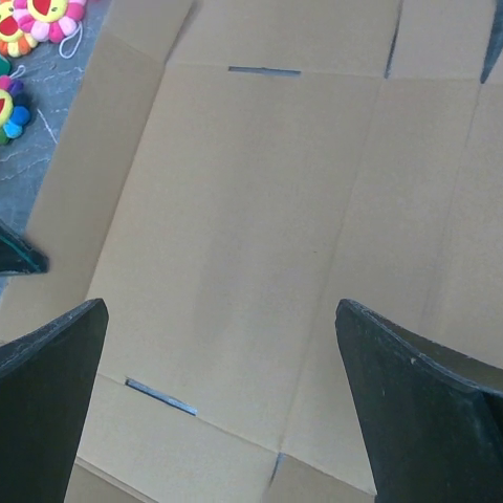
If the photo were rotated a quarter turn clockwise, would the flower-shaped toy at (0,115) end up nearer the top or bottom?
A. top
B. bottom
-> A. top
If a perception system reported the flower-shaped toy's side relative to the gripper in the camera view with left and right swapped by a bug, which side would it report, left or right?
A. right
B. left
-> A. right
